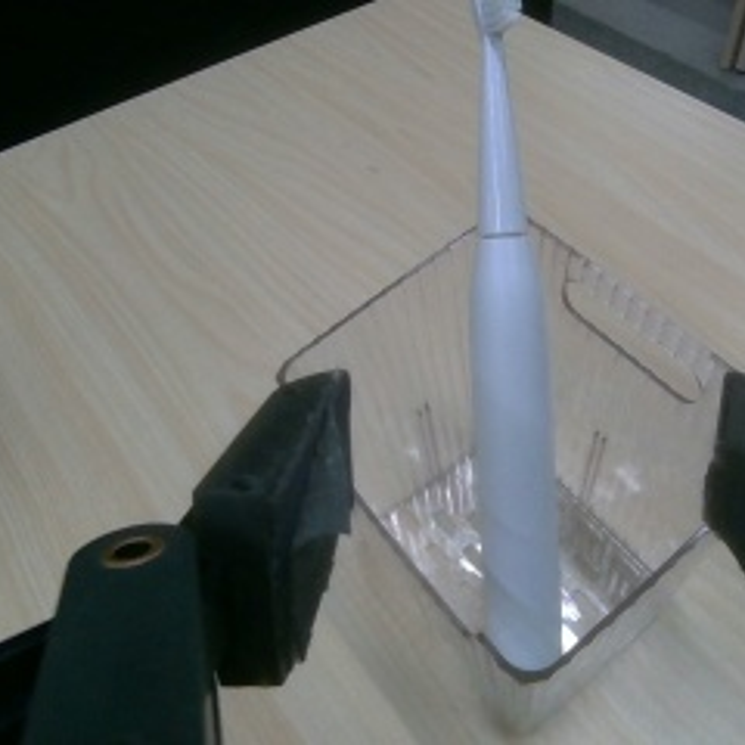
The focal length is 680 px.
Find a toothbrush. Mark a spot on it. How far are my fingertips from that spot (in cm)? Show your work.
Where the fingertips would meet: at (524, 411), depth ≈ 11.2 cm
Toothbrush: at (507, 420), depth ≈ 19.9 cm
Forward = object depth − fingertip depth = 19.9 − 11.2 = 8.7 cm
Right of the fingertips ≈ 0.2 cm
Down from the fingertips ≈ 0.8 cm
Total distance = √(forward² + right² + down²) = √(8.7² + 0.2² + 0.8²) = 8.7 cm
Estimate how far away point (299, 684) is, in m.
0.24
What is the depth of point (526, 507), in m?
0.20
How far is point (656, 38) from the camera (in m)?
1.67
